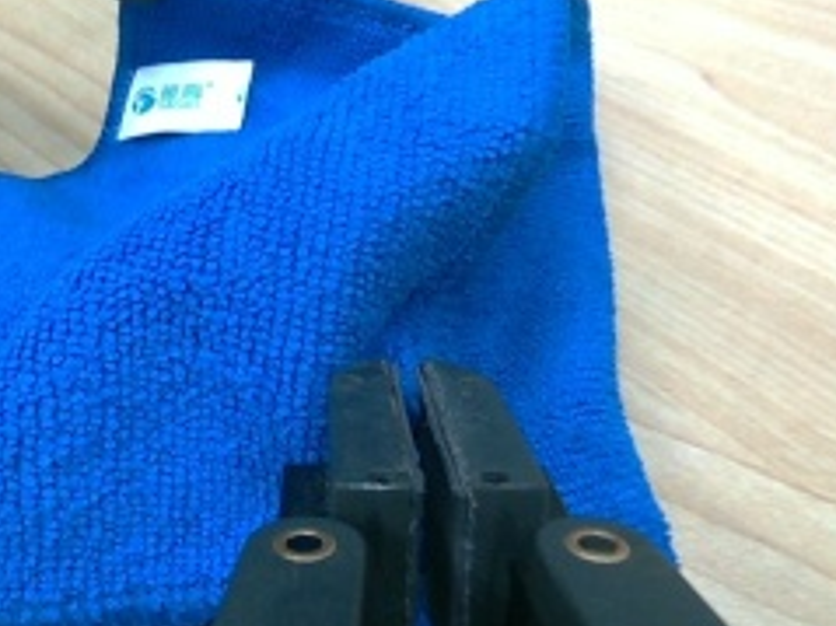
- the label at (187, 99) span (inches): 1.3
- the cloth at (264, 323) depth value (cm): 11.2
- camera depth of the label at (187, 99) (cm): 19.7
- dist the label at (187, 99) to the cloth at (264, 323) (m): 0.110
